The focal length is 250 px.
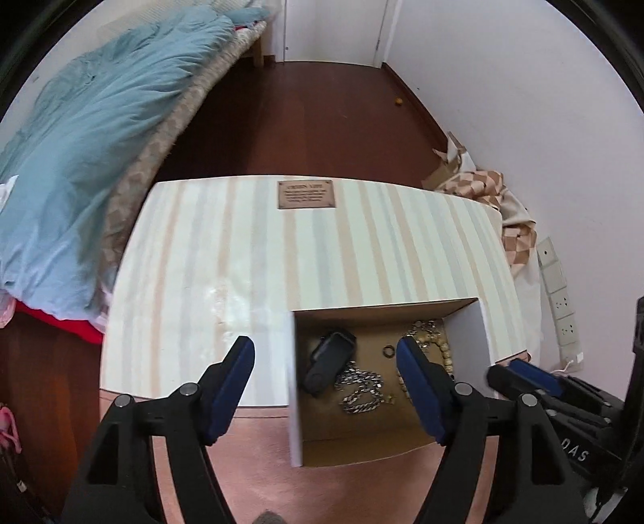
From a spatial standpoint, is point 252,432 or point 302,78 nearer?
point 252,432

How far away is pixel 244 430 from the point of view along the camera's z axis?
0.651 feet

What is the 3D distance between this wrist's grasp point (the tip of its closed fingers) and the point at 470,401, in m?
0.083

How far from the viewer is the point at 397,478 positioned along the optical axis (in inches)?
7.32

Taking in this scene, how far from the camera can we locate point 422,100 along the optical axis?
47.43 inches

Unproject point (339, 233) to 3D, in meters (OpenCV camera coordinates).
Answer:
(0.019, -0.048, 0.297)

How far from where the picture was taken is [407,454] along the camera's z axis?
19.8 cm

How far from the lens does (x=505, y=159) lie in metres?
0.690

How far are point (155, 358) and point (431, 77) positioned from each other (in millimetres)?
1719

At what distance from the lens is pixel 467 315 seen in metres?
0.215

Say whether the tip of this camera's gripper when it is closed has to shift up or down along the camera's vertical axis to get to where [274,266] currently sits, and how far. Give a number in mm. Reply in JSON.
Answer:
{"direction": "up", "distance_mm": 43}

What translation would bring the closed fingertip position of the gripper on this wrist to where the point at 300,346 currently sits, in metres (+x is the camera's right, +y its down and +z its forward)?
(-0.023, 0.036, 0.103)

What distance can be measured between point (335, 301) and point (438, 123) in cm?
137.4

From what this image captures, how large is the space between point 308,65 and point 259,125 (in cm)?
107.7

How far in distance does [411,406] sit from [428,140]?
138.1cm

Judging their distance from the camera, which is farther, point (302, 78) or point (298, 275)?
point (302, 78)

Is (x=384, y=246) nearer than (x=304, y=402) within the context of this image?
No

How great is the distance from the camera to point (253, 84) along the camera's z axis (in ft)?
4.221

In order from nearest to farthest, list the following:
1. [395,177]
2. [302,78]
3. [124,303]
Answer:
[124,303]
[395,177]
[302,78]

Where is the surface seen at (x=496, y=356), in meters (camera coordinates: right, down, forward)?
(0.223, 0.106, 0.249)

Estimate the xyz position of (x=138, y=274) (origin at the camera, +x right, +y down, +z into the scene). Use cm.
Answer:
(-23.4, 0.1, 24.9)

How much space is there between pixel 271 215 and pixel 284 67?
2001mm

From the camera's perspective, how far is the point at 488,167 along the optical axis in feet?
2.639

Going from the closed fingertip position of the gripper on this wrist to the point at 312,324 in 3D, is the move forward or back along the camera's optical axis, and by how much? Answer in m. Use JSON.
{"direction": "forward", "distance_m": 0.081}

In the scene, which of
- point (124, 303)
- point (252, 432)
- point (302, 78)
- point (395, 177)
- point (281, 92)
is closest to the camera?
point (252, 432)

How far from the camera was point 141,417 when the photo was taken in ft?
0.187

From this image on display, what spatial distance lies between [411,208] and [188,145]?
1.158 metres
